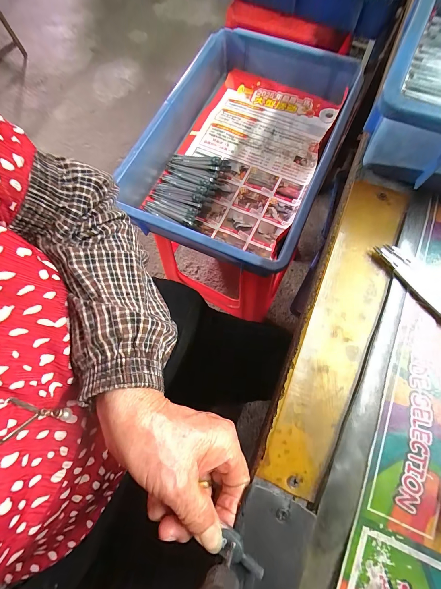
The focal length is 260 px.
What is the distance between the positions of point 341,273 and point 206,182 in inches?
12.16

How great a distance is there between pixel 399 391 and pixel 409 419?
2.1 cm

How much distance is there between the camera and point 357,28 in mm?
577

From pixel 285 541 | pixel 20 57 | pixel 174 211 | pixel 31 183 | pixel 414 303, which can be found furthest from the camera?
pixel 20 57

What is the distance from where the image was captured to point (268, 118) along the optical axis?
50.4 centimetres

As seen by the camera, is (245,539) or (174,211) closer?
(245,539)

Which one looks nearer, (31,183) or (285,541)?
(285,541)

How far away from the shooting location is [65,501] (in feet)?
0.748

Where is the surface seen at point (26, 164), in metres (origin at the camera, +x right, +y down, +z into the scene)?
(-0.145, -0.097, 0.195)

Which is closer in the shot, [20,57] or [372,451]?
[372,451]

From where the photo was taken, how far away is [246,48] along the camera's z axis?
18.78 inches

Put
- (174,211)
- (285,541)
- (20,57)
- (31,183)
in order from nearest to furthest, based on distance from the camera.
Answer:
(285,541) → (31,183) → (174,211) → (20,57)

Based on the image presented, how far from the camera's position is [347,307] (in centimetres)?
23.2

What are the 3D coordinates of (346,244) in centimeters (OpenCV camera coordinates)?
(12.0, -4.7, 24.9)

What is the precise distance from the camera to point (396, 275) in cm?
23.6

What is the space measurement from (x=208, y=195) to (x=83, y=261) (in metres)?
0.291

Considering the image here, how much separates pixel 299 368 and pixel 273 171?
38.9 centimetres

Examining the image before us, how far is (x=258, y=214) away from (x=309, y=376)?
314 mm

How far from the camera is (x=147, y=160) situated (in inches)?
18.46

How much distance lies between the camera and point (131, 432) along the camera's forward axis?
0.530 ft

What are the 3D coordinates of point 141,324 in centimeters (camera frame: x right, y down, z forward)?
(-5.9, 2.3, 19.4)

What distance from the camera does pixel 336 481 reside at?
0.191m

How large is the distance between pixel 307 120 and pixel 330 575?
2.054ft
